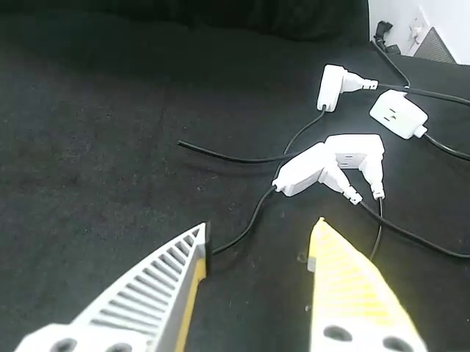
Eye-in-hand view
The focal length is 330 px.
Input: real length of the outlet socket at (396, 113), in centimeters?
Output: about 5.6 centimeters
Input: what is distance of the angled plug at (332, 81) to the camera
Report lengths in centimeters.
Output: about 34.3 centimeters
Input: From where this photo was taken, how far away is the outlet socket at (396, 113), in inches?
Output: about 13.2 inches
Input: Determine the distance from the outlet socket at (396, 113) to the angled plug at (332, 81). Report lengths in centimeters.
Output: about 7.1 centimeters
